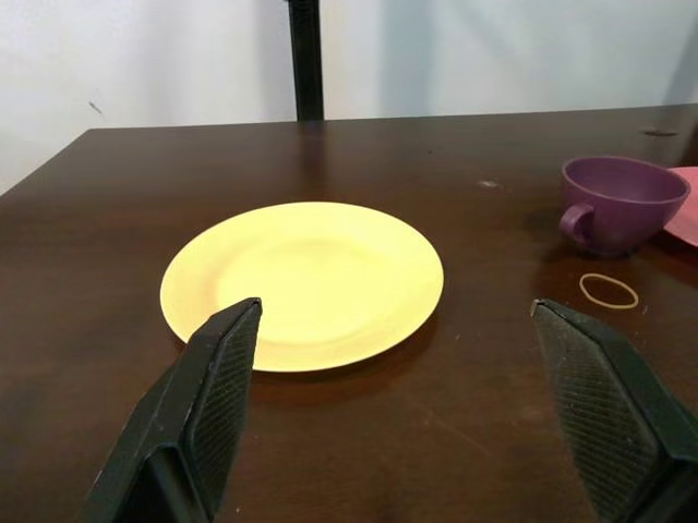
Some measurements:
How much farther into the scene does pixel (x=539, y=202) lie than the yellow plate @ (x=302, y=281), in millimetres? From the camera, pixel (x=539, y=202) is more distant than the yellow plate @ (x=302, y=281) by 92mm.
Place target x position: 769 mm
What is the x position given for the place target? 769 mm
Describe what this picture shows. A dark wooden table holds a yellow plate, a purple cup, a thin tan loop and part of a pink object at the right edge, with two dark gripper fingers in the foreground.
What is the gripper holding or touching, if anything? Nothing.
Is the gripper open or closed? It is open.
